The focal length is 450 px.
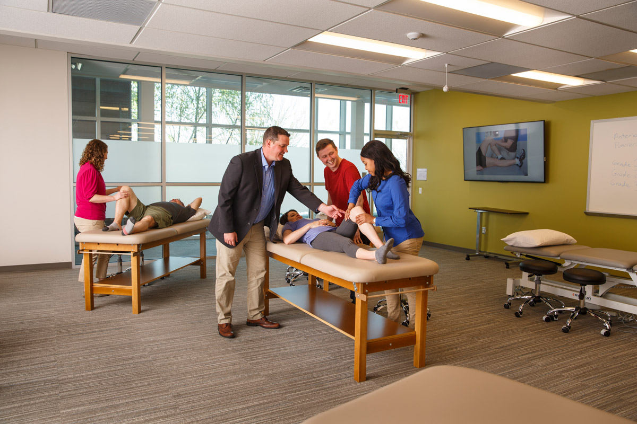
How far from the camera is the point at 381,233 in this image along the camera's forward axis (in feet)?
25.6

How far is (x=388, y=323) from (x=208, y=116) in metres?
4.22

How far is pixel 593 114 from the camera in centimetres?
545

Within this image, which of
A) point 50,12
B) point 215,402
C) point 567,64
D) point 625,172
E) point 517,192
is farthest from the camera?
point 517,192

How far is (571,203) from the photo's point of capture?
5.68 m

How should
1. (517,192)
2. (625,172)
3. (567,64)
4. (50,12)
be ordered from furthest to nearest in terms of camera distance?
(517,192) > (625,172) > (567,64) > (50,12)

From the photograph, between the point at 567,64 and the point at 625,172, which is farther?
the point at 625,172

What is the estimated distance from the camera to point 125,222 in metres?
5.76

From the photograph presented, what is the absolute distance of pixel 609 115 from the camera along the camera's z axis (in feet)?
17.4

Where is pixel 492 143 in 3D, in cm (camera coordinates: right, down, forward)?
(254, -100, 648)

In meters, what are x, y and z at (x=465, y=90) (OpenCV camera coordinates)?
(1.78, -1.47, 5.39)

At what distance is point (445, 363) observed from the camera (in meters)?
2.79

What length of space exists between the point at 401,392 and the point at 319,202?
272 cm

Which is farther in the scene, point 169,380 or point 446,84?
point 446,84

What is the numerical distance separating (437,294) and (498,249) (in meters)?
2.55

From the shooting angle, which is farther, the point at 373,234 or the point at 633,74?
the point at 633,74

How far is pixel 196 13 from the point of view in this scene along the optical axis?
2.91 m

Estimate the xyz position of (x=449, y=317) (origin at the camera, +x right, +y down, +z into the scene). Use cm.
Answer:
(111, 90, 378)

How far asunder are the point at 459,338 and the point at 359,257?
3.47 ft

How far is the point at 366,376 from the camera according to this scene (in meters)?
2.65

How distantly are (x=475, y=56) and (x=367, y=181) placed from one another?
1.55 m

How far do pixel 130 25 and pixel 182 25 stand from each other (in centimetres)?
39

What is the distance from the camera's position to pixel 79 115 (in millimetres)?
5410
